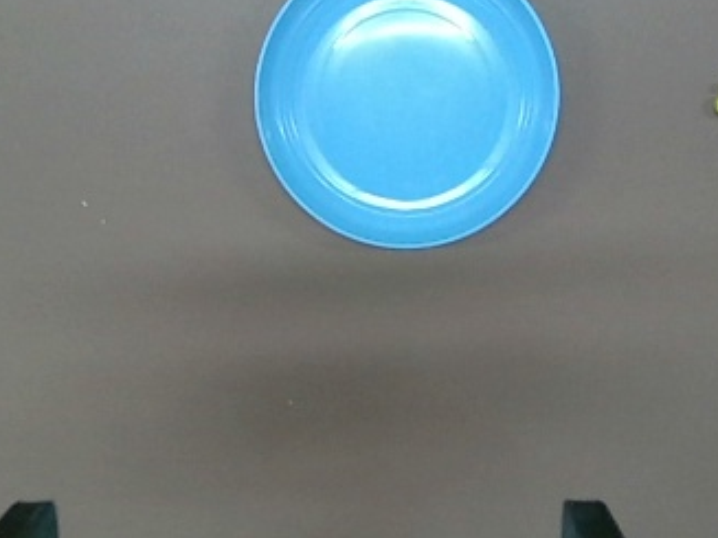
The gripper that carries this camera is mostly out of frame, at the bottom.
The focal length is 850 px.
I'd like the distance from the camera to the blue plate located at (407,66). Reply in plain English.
Judging by eye, the blue plate located at (407,66) is 567 millimetres from the camera.

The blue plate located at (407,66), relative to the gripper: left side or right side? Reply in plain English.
Horizontally, the blue plate located at (407,66) is offset from the gripper to the right.

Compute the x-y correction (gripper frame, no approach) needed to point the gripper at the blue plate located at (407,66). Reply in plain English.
The sideways and vertical offset from the gripper's axis to the blue plate located at (407,66) is 36 millimetres to the right and 114 millimetres up.

